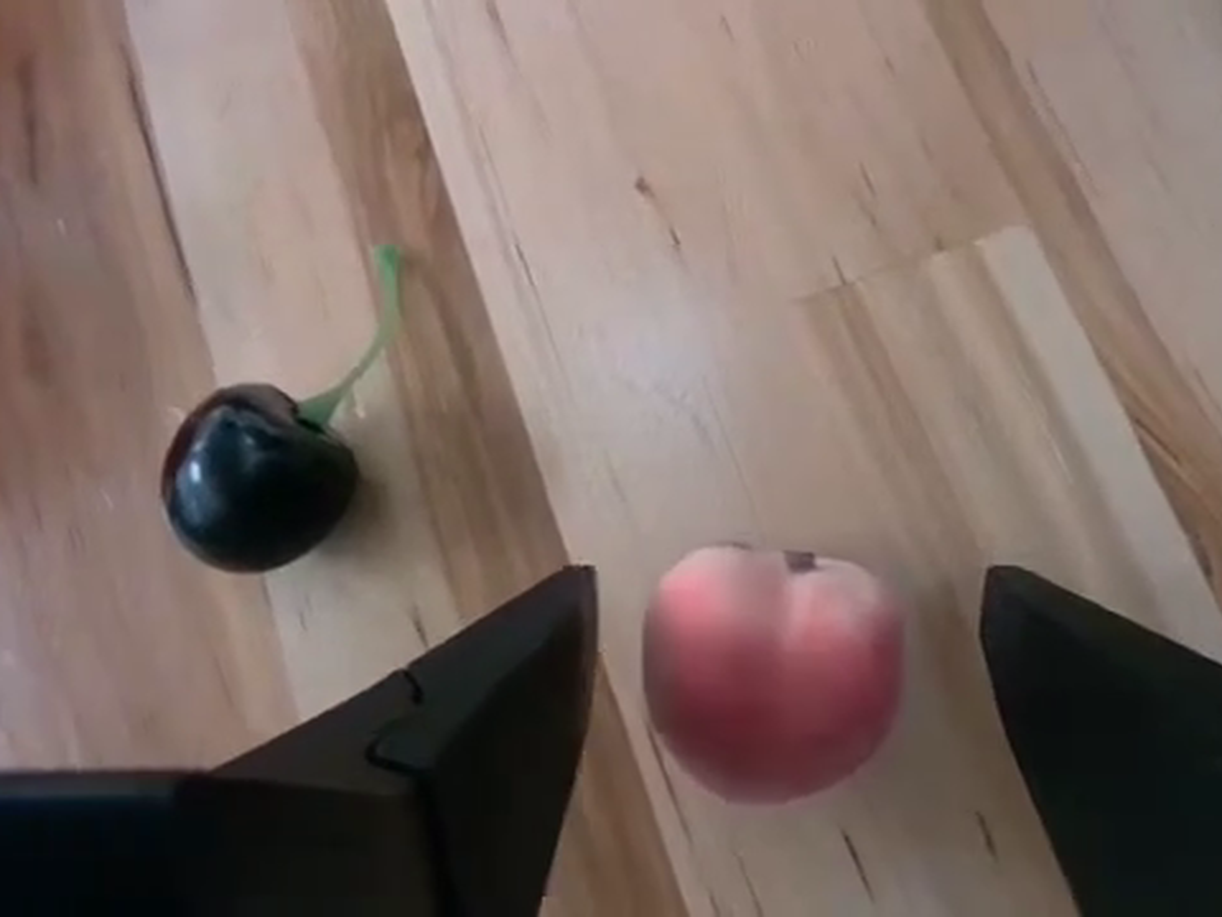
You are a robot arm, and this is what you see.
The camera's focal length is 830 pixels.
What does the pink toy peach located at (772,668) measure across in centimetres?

3.1 centimetres

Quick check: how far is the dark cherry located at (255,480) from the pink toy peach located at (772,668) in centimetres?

7.0 centimetres

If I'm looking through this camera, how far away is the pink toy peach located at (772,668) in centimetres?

9.3 centimetres

